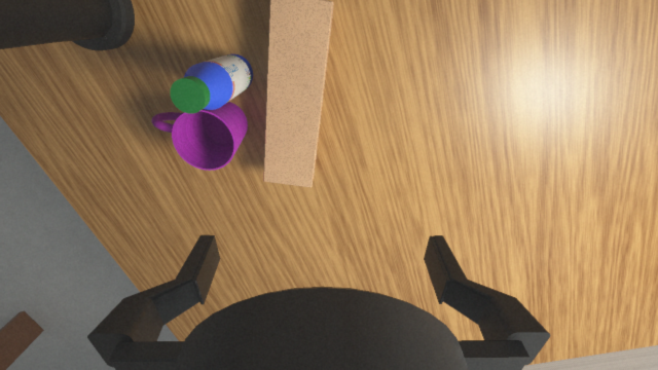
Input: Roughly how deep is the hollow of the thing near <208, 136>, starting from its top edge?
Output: 6.8 cm
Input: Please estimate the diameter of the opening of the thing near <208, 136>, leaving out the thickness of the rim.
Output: 6.9 cm
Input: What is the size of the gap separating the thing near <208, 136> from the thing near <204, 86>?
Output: 0.9 cm
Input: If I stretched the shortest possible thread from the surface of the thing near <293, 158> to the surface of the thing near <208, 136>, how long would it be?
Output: 2.9 cm
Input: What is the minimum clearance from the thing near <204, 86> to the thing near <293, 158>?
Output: 2.6 cm
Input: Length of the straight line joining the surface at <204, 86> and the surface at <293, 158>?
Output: 15.0 cm
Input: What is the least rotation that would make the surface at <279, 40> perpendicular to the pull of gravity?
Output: 0°
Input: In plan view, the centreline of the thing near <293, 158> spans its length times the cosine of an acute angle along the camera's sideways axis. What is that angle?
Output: 83°
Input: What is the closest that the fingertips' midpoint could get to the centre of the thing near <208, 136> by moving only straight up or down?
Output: 15.2 cm
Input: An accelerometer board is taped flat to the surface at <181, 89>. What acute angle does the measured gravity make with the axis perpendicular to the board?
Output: 0°
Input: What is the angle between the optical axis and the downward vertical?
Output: 27°
